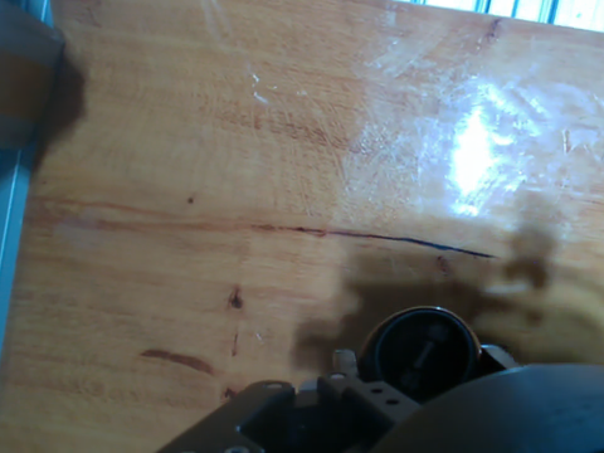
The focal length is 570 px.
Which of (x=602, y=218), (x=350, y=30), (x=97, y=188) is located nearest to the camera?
(x=602, y=218)

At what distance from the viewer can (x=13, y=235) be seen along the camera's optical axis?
48.4cm

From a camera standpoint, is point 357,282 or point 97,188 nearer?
point 357,282

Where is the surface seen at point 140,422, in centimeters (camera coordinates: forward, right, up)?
(46.7, -13.1, -15.9)

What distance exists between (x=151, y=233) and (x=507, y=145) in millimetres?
280

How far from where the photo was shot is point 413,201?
16.37 inches

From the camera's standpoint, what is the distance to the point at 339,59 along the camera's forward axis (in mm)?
423

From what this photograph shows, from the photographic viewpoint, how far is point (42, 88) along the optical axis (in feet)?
1.506

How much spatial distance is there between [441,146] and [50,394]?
0.375 meters

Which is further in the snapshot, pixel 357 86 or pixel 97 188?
pixel 97 188

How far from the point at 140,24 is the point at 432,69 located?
229 millimetres

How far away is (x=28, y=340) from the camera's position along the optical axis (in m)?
0.485

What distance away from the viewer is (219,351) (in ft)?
1.479

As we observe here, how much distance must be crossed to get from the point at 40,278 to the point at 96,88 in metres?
0.163

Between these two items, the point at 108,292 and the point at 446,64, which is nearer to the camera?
the point at 446,64

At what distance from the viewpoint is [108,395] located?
0.472 meters

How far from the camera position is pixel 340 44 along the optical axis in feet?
1.386

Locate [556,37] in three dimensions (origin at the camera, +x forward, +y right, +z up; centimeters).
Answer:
(39.2, 17.7, 13.1)

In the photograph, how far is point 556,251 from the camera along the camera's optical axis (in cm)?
39.6

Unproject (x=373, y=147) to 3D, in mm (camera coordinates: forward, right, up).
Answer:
(420, 53, 58)

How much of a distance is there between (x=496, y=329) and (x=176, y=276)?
24.7 centimetres

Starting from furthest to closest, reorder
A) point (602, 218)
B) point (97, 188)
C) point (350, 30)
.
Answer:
point (97, 188)
point (350, 30)
point (602, 218)

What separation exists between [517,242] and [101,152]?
32.9 cm
